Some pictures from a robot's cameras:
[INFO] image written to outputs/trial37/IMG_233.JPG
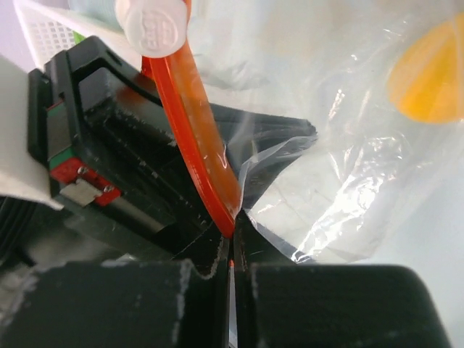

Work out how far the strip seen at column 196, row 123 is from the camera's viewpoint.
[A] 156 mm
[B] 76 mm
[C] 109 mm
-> C
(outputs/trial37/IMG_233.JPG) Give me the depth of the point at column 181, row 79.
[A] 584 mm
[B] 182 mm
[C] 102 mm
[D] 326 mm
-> C
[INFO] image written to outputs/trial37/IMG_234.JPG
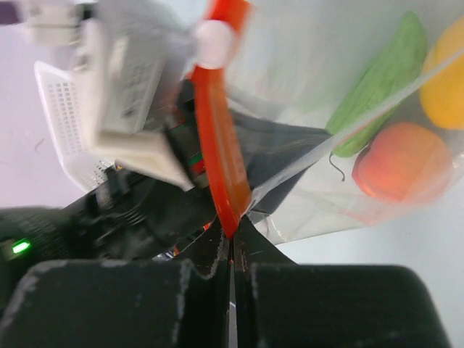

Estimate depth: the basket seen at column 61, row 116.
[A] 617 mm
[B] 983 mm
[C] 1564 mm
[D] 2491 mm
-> A
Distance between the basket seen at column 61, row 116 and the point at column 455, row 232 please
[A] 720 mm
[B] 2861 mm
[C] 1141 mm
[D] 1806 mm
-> A
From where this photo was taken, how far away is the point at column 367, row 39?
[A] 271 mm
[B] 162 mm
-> A
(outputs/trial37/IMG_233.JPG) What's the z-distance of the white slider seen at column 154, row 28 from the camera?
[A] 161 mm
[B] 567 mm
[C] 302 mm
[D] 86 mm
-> D
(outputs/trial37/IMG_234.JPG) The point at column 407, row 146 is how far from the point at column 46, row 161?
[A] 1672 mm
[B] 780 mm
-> B
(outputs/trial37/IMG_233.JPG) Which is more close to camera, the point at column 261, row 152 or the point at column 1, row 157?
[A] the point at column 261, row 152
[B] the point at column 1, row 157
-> B
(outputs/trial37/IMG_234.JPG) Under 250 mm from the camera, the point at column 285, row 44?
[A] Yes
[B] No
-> B
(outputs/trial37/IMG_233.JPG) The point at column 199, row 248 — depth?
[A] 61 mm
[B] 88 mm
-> B
